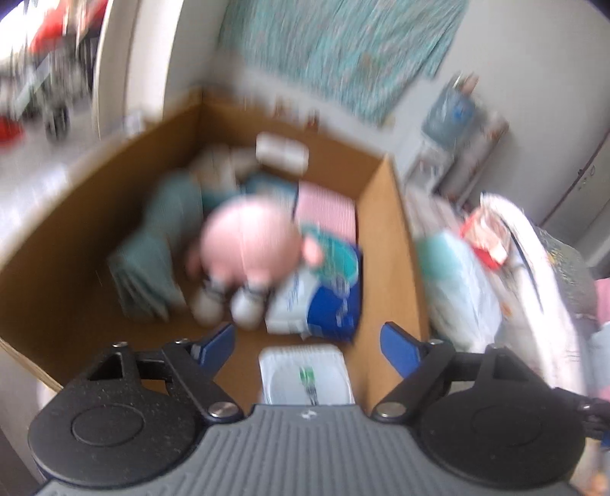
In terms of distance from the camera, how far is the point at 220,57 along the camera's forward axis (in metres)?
1.60

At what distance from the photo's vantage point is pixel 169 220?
25.1 cm

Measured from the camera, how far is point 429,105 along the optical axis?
1643 mm

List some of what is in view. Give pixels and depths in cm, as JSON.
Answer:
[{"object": "white square foil-lidded pack", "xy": [305, 376], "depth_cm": 19.0}, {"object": "pink plush", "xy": [250, 246], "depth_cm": 25.4}, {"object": "brown cardboard box", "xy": [393, 244], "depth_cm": 26.6}]

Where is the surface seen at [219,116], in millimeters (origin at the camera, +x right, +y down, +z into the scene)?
(-128, -207, 362)

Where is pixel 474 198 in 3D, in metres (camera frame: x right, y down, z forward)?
(1.396, -0.509, 2.043)

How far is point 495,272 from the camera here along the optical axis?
0.53m

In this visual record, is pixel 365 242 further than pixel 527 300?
No

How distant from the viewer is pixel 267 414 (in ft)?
0.19

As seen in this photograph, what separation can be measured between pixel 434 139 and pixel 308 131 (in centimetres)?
161.0

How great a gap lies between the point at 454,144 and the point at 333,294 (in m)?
1.84

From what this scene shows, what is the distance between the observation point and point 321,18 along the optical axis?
1.35 metres

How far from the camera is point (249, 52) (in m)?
1.56

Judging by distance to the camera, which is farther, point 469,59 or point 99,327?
point 469,59

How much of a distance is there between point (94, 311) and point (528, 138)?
2580mm

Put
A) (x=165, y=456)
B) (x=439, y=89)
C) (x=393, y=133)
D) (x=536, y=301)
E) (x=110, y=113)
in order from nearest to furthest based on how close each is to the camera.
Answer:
1. (x=165, y=456)
2. (x=536, y=301)
3. (x=110, y=113)
4. (x=439, y=89)
5. (x=393, y=133)

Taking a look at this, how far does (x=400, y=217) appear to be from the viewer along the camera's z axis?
27.2 centimetres

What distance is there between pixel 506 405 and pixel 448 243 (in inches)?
11.23
